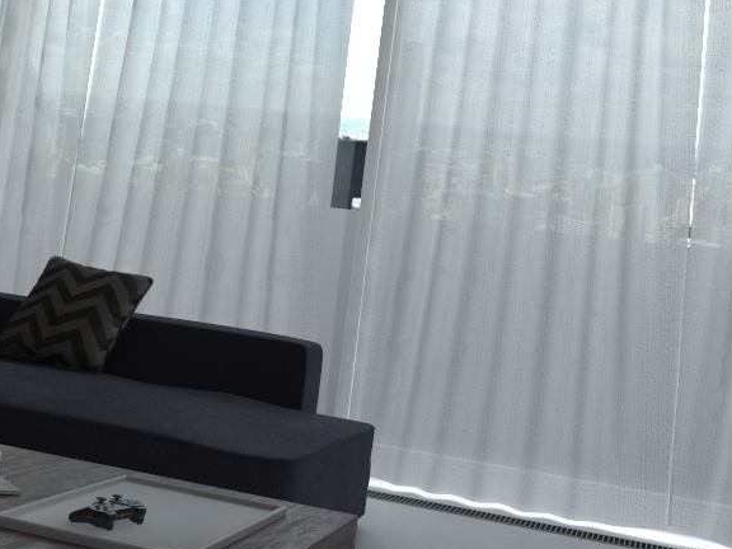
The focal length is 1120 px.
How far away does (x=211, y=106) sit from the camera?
4.42 meters

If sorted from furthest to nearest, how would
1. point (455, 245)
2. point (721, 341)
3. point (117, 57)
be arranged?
point (117, 57), point (455, 245), point (721, 341)

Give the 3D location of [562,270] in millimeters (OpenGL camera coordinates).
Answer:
(682, 20, -3973)

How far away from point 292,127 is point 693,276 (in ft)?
5.09

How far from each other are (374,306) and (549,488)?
2.84 ft

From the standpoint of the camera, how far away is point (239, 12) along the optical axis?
434cm

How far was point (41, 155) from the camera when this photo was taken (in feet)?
15.1

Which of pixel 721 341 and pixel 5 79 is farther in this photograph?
pixel 5 79

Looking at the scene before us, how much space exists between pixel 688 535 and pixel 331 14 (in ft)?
7.43

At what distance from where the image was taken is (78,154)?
4.55 meters

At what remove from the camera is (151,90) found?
176 inches

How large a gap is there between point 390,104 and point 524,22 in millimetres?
576

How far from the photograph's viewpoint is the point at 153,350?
3.72 meters

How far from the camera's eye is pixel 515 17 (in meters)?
4.03

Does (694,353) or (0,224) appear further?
(0,224)

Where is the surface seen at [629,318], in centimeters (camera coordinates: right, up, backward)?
(89, -14, -389)

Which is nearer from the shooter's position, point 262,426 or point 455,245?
point 262,426

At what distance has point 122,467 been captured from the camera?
2.82 metres

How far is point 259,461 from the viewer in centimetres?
273

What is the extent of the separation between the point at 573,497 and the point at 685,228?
0.98m

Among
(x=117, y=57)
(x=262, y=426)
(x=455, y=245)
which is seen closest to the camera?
(x=262, y=426)

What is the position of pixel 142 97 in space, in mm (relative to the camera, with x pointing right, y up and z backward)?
(-915, 722, -4524)

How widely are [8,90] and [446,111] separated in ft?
6.27
